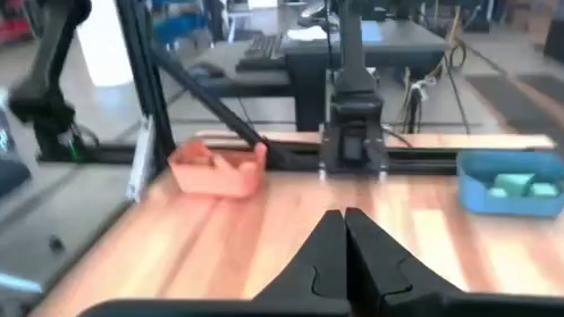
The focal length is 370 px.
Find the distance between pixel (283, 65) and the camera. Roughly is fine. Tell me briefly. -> The estimated depth of pixel (283, 65) from the camera is 111 centimeters.
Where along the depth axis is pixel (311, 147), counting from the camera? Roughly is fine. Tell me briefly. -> The distance from the camera to pixel (311, 147) is 76 centimeters.
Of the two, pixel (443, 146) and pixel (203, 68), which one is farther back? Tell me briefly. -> When pixel (443, 146) and pixel (203, 68) are compared by camera distance, the farther is pixel (203, 68).
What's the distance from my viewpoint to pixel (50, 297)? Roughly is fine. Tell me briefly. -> Measured from the camera, pixel (50, 297) is 46 centimeters away.
